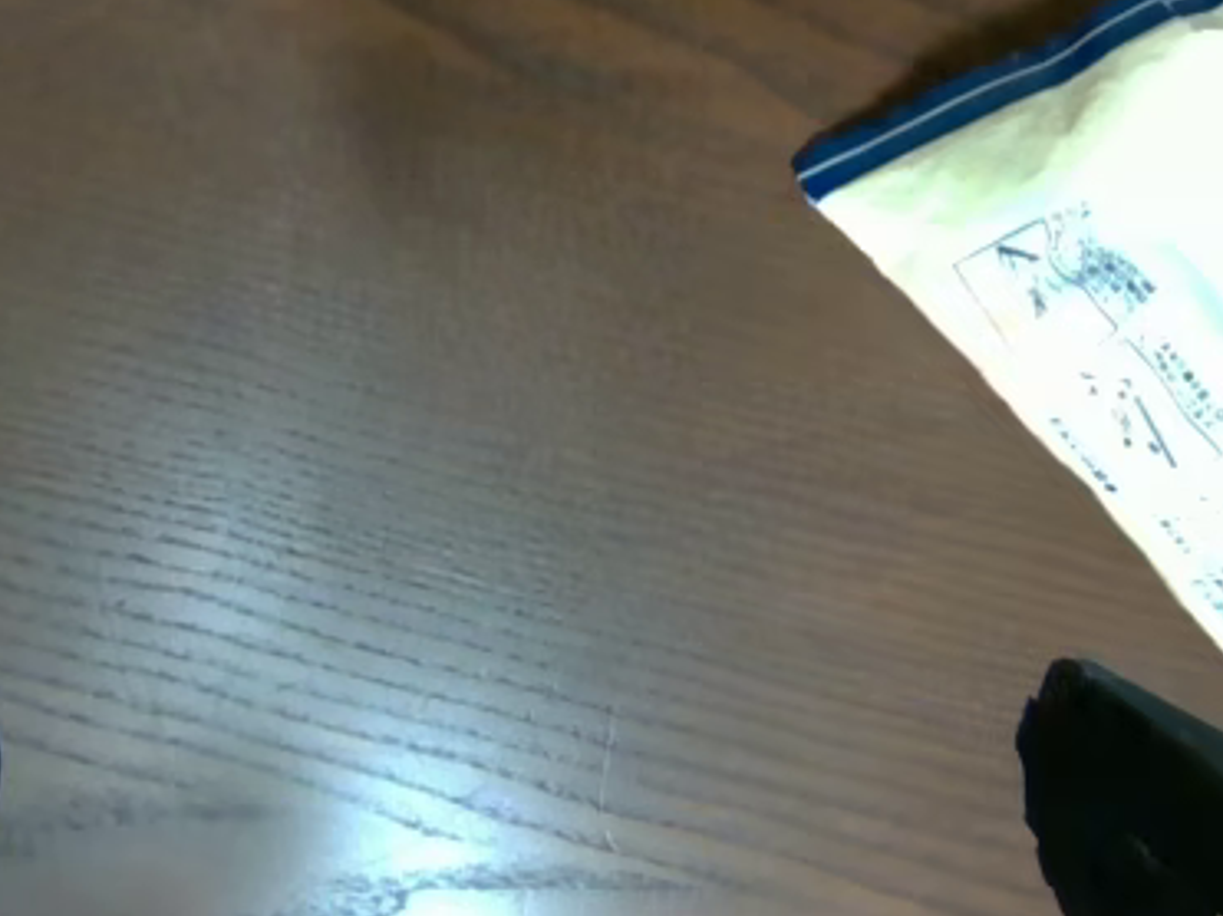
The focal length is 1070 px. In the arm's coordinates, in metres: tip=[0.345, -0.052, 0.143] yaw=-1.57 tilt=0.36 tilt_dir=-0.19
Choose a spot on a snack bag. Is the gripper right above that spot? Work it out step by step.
Snack bag: at (1204, 212)
Going straight down, the gripper lands at: (447, 422)
Offset right in the picture: about 0.171 m
Offset up in the picture: about 0.050 m
Picture right, in the arm's axes = (cos(yaw), sin(yaw)) = (cos(-1.57), sin(-1.57)) = (0.001, -1.000)
Picture up, in the arm's axes = (-sin(yaw), cos(yaw)) = (1.000, 0.001)
Move = offset right * picture right + offset up * picture up = 0.171 * (0.001, -1.000) + 0.050 * (1.000, 0.001) = (0.050, -0.171) m
Goal = tip + move = (0.345, -0.052) + (0.050, -0.171) = (0.395, -0.223) m
Distance to move = sqrt(0.050^2 + (-0.171)^2) = 0.178 m
Lined up (within 0.02 m)? 0.178 >= 0.02, so no
